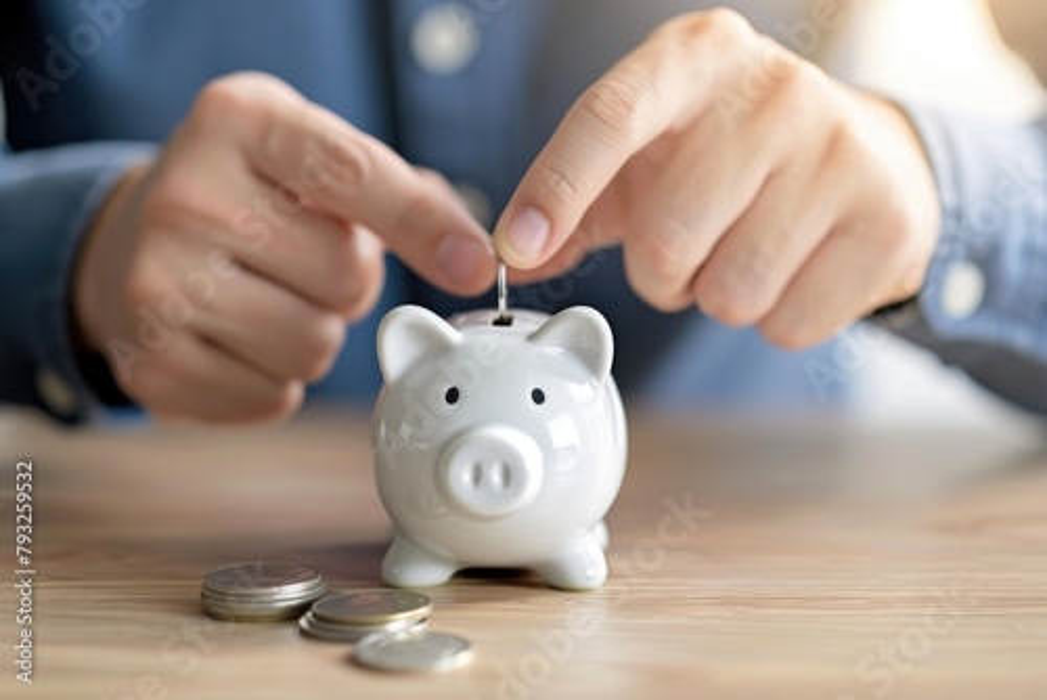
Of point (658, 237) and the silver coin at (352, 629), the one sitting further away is point (658, 237).
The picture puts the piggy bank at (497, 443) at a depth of forty-four centimetres.
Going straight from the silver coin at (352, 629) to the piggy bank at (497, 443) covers five centimetres.
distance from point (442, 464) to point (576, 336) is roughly four centimetres
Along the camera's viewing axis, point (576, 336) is forty-six centimetres out.
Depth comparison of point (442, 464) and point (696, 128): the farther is point (696, 128).
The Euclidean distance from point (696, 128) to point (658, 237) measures three centimetres.
